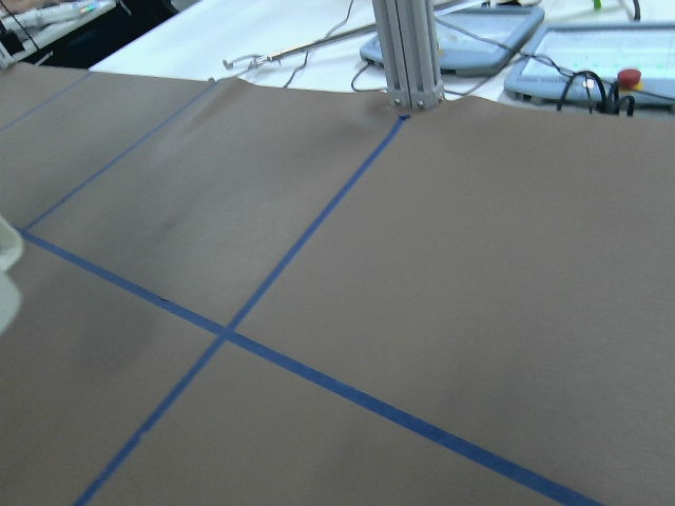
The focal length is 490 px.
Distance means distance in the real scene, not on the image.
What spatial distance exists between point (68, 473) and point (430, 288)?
31.8 cm

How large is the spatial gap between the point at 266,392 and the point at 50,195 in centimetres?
51.9

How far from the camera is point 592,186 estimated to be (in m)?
0.45

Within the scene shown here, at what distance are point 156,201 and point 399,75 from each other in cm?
34.1

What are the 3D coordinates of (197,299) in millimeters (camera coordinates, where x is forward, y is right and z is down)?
(471, -136, 47)

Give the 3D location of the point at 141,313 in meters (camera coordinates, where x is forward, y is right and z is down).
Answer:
(0.476, -0.192, 0.061)

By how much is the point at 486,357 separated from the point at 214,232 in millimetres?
324

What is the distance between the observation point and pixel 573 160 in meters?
0.48

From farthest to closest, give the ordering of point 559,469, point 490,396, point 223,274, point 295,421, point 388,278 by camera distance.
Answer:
point 223,274 → point 388,278 → point 295,421 → point 490,396 → point 559,469

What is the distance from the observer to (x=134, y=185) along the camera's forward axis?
663mm

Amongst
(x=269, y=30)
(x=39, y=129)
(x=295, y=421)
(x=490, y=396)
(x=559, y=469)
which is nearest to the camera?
(x=559, y=469)

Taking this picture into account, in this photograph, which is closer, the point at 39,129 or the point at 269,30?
the point at 39,129

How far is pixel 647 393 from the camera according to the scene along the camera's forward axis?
0.31 metres

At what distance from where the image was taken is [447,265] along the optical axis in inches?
16.80

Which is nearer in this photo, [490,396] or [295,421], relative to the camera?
[490,396]

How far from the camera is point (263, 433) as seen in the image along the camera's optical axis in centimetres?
35.4

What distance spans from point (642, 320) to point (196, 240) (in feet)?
1.39

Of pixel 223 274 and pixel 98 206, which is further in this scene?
pixel 98 206

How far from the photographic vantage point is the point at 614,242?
40.0 cm

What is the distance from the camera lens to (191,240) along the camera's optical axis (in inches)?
21.31

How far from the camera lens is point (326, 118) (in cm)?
66.3

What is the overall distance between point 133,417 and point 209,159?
375 millimetres

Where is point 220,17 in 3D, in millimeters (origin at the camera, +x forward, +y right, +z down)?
(1474, -356, -708)
